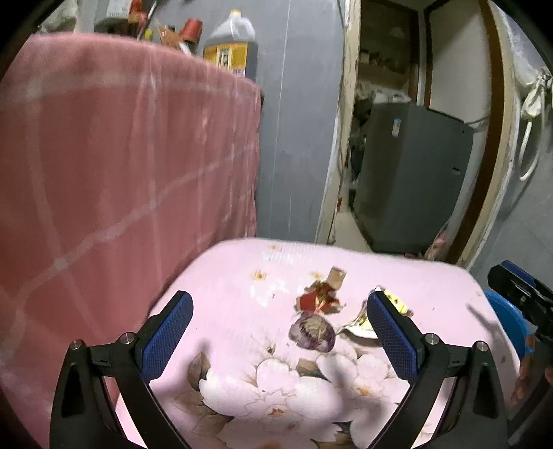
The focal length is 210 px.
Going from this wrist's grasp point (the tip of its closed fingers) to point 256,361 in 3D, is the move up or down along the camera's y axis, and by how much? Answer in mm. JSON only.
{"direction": "down", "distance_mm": 67}

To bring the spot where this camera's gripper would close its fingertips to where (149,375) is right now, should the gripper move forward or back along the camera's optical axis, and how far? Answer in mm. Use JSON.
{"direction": "back", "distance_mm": 77}

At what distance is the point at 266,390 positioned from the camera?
12.4 centimetres

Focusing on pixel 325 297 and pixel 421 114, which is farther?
pixel 421 114

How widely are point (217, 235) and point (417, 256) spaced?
122.8 cm

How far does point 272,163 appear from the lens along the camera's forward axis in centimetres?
58.9

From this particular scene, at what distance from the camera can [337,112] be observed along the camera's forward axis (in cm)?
49.4

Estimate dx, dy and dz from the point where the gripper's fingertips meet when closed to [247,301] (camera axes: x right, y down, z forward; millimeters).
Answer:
(-29, 33, 69)

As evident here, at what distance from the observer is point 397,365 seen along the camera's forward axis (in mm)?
63

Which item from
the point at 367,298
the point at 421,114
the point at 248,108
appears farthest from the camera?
the point at 421,114

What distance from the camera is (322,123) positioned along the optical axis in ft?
1.693

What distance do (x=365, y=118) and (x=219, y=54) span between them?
3.924 ft

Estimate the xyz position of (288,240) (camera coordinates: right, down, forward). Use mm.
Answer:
(37, 28, 721)

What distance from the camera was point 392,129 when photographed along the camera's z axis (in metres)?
0.872

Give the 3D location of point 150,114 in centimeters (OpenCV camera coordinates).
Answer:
(-10.0, -9.3, 12.6)

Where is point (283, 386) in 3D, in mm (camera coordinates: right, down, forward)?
(4, 115, 128)

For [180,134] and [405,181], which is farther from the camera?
[405,181]

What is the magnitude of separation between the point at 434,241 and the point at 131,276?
133.4 centimetres

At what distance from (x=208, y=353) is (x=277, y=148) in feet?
1.769

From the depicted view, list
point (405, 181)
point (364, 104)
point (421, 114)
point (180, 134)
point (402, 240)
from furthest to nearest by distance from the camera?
point (364, 104)
point (402, 240)
point (405, 181)
point (421, 114)
point (180, 134)

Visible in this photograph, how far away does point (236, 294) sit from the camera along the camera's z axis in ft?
0.674

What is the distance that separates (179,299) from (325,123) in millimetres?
563

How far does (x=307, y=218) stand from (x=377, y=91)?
5.100ft

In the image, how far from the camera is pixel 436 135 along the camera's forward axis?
738 millimetres

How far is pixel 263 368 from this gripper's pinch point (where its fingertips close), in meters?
0.072

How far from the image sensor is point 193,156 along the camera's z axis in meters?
0.219
